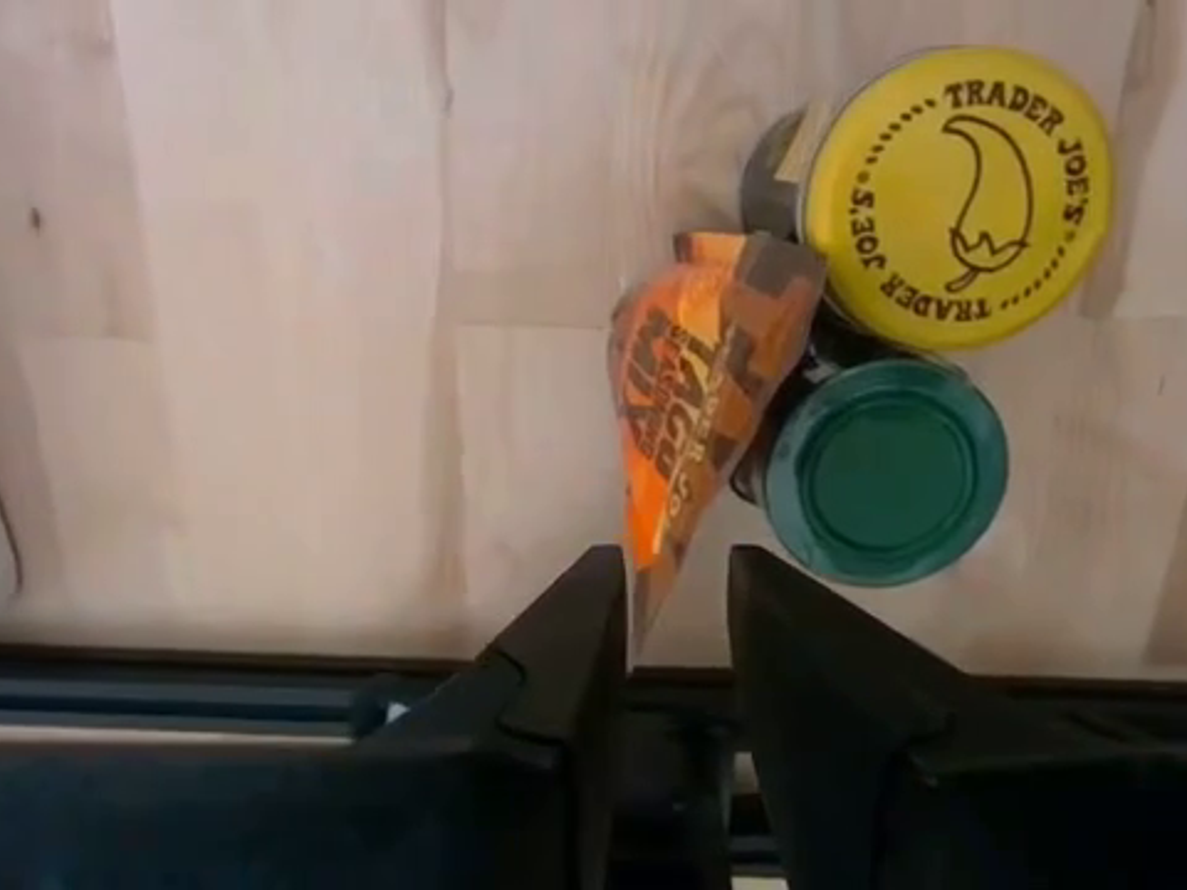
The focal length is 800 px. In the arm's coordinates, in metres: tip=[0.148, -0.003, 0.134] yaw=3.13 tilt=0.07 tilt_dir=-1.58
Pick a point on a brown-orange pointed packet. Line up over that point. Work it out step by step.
Brown-orange pointed packet: at (706, 372)
Where the gripper would land: (634, 387)
Gap right in the image ≈ 0.010 m
Gap up in the image ≈ 0.020 m
Image right, in the arm's axes = (cos(yaw), sin(yaw)) = (cos(3.13), sin(3.13)) = (-1.000, 0.012)
Image up, in the arm's axes = (-sin(yaw), cos(yaw)) = (-0.012, -1.000)
Move = gap right × image right + gap up × image up = 0.010 × (-1.000, 0.012) + 0.020 × (-0.012, -1.000) = (-0.010, -0.020) m
Goal = tip + move = (0.148, -0.003) + (-0.010, -0.020) = (0.138, -0.023) m
Length of the move = √((-0.010)² + (-0.020)²) = 0.022 m
Lined up before the move (within 0.02 m)? 0.022 ≥ 0.02, so no
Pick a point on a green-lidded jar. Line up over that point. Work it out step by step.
Green-lidded jar: at (884, 470)
Where the gripper would land: (634, 387)
Gap right in the image ≈ 0.039 m
Gap up in the image ≈ 0.006 m, after correcting for the viewing angle (in raw pixels, the point is below the landing spot)
Image right, in the arm's axes = (cos(yaw), sin(yaw)) = (cos(3.13), sin(3.13)) = (-1.000, 0.012)
Image up, in the arm's axes = (-sin(yaw), cos(yaw)) = (-0.012, -1.000)
Move = gap right × image right + gap up × image up = 0.039 × (-1.000, 0.012) + 0.006 × (-0.012, -1.000) = (-0.039, -0.006) m
Goal = tip + move = (0.148, -0.003) + (-0.039, -0.006) = (0.109, -0.009) m
Length of the move = √((-0.039)² + (-0.006)²) = 0.039 m
Lined up before the move (within 0.02 m)? 0.039 ≥ 0.02, so no
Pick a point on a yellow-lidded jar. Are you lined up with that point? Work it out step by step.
Yellow-lidded jar: at (960, 191)
Where the gripper would land: (634, 387)
Gap right in the image ≈ 0.046 m
Gap up in the image ≈ 0.054 m
Image right, in the arm's axes = (cos(yaw), sin(yaw)) = (cos(3.13), sin(3.13)) = (-1.000, 0.012)
Image up, in the arm's axes = (-sin(yaw), cos(yaw)) = (-0.012, -1.000)
Move = gap right × image right + gap up × image up = 0.046 × (-1.000, 0.012) + 0.054 × (-0.012, -1.000) = (-0.047, -0.053) m
Goal = tip + move = (0.148, -0.003) + (-0.047, -0.053) = (0.101, -0.056) m
Length of the move = √((-0.047)² + (-0.053)²) = 0.071 m
Lined up (within 0.02 m)? 0.071 ≥ 0.02, so no
